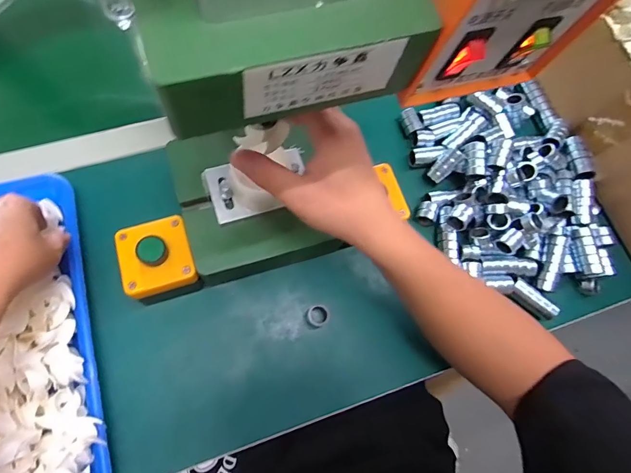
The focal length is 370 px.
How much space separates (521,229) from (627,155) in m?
0.164

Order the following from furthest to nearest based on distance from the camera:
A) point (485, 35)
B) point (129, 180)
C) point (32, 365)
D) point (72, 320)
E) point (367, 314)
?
point (129, 180), point (367, 314), point (72, 320), point (32, 365), point (485, 35)

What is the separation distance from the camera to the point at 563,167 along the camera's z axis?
49.5 centimetres

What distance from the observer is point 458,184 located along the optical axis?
0.491 m

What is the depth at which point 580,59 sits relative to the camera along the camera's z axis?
47.8cm

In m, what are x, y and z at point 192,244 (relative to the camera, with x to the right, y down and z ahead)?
(-0.121, 0.008, 0.356)

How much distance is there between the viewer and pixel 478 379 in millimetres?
354

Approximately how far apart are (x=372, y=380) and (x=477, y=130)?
322 mm

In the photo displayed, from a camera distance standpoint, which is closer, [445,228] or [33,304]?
[33,304]

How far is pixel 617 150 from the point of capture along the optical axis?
48.1cm

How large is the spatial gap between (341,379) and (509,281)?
0.217 m

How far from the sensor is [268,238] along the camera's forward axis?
369 millimetres

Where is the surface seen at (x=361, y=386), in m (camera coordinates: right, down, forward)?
(0.046, 0.158, 0.399)

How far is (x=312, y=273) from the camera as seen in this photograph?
0.420 metres

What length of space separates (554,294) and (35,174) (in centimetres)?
60.1

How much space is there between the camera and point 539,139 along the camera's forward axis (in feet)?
1.631

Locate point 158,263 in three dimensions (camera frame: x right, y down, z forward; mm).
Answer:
(-149, 25, 341)

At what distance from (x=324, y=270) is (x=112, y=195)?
281mm

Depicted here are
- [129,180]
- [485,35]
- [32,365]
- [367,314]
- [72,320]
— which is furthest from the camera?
[129,180]

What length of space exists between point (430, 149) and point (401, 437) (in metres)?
0.403

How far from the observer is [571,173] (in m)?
0.484

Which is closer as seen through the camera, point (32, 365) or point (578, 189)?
point (32, 365)
